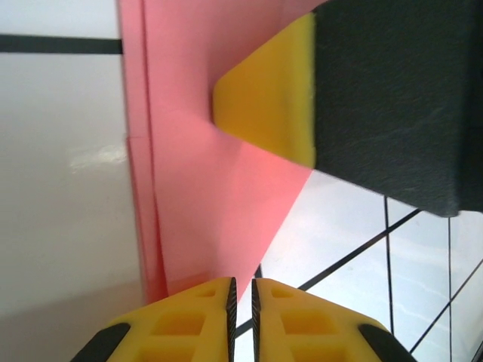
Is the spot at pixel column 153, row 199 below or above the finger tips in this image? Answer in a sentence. In the image, the spot at pixel column 153, row 199 is above the finger tips.
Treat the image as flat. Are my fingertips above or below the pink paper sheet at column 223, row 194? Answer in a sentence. In the image, the fingertips are below the pink paper sheet at column 223, row 194.
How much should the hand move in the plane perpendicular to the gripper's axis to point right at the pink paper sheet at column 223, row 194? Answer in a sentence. I'd say 0.7 cm to the left and 2.3 cm up.
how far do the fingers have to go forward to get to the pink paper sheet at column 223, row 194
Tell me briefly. 2.2 cm from the fingertips.
